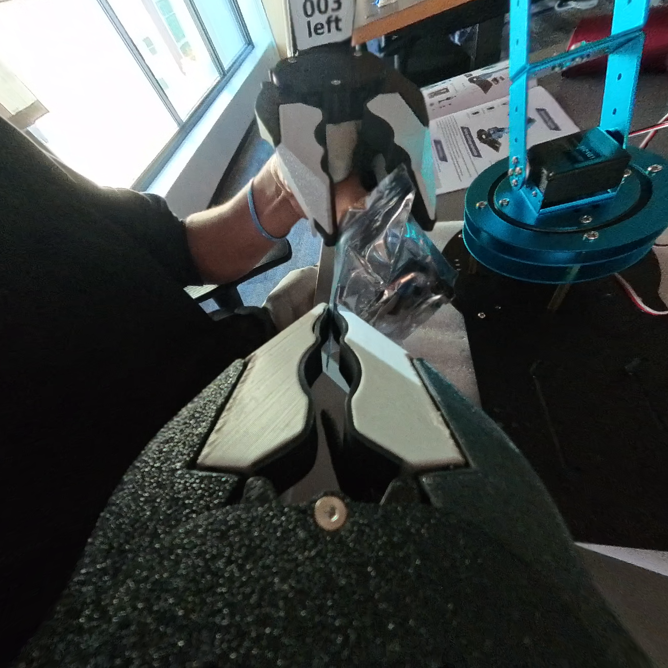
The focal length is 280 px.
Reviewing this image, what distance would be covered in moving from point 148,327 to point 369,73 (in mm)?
293

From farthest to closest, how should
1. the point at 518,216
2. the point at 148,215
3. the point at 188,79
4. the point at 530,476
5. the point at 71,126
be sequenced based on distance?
the point at 188,79 > the point at 71,126 > the point at 148,215 > the point at 518,216 > the point at 530,476

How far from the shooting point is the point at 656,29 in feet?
1.096

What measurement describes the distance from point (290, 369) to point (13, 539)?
0.809 ft

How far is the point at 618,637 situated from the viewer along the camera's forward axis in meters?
0.041

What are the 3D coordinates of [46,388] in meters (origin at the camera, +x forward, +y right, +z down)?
(0.209, -0.214, 0.041)

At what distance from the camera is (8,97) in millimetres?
1127

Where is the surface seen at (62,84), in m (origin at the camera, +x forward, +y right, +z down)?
(1.539, -1.489, -1.373)

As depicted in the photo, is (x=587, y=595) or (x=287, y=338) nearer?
(x=587, y=595)

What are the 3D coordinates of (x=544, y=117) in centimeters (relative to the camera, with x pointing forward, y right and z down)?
(38.2, 28.6, -29.5)

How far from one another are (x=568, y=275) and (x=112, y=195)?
1.456ft

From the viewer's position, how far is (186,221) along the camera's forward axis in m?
0.392

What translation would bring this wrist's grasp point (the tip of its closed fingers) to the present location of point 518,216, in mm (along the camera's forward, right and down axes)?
(42, 129, -66)

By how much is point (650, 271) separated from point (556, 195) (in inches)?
4.56

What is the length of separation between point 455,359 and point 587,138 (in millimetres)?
165

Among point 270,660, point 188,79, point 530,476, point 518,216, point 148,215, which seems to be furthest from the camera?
point 188,79

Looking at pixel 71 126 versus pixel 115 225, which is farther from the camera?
pixel 71 126

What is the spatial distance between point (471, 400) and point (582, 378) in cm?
7.2

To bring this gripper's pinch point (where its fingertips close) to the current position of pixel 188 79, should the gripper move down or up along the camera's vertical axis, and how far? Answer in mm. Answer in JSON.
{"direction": "up", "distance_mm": 2259}

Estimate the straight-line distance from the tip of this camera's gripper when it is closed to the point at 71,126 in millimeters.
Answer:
2330

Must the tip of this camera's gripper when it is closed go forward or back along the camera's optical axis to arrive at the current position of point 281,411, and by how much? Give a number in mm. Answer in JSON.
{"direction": "back", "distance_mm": 76}

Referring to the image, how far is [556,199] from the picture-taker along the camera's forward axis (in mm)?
181

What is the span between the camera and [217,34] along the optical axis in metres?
2.964

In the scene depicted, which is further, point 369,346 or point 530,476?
point 369,346

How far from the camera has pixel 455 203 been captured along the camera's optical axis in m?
0.343

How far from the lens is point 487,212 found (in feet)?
0.673

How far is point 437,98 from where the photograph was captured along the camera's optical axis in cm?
48.3
